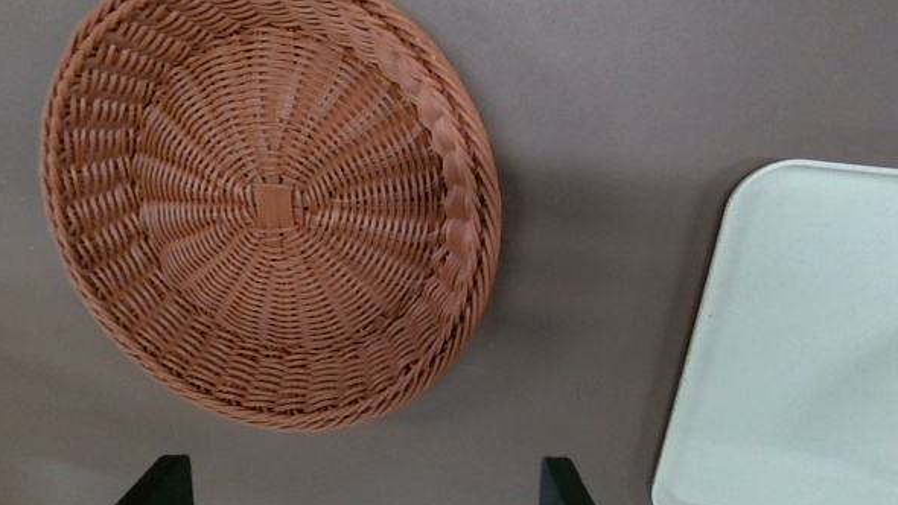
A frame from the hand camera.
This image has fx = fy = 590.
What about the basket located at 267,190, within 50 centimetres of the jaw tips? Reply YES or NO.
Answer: YES.
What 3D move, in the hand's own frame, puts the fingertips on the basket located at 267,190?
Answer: Left 8.4 centimetres, up 6.8 centimetres, forward 24.2 centimetres.
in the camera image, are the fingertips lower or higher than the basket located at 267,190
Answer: Lower.
